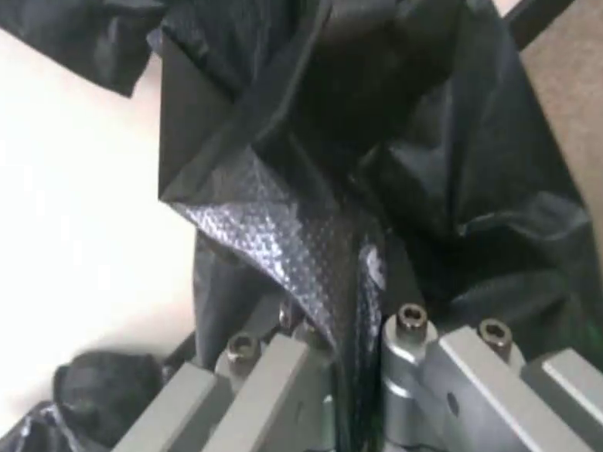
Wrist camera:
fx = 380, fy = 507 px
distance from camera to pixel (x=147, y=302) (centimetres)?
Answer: About 69.9 cm
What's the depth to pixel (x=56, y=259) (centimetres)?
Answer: About 60.4 cm
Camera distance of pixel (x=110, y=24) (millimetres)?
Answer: About 351 mm
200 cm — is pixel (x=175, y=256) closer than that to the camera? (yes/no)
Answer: Yes
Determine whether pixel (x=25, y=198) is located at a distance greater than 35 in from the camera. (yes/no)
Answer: No
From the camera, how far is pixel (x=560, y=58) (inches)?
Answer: About 18.8 in
